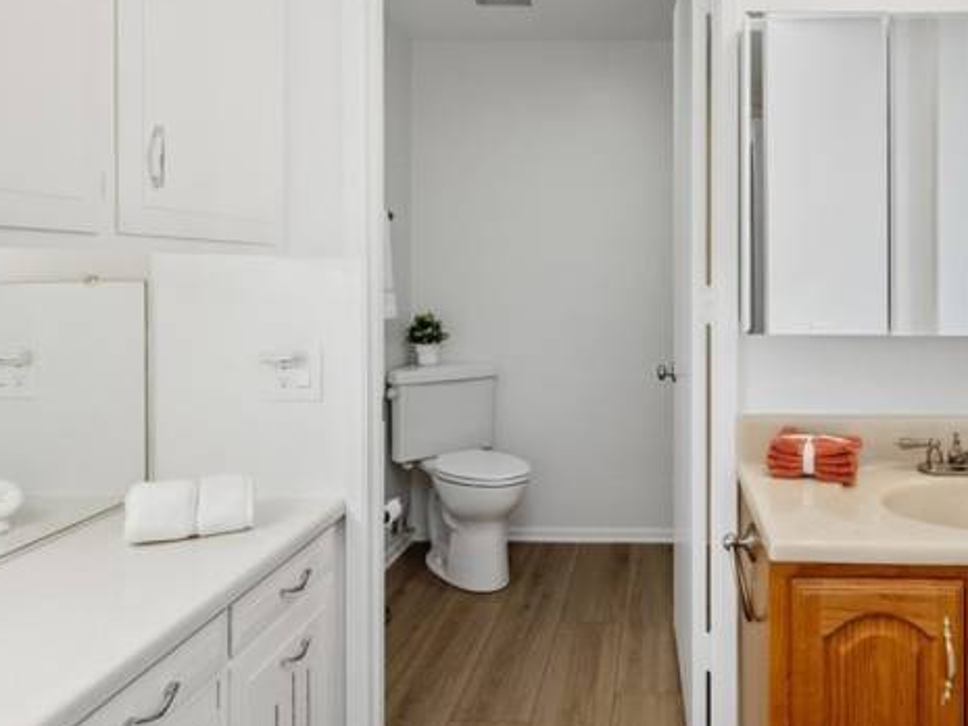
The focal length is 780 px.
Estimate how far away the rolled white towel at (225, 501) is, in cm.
150.6
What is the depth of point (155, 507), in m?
1.449
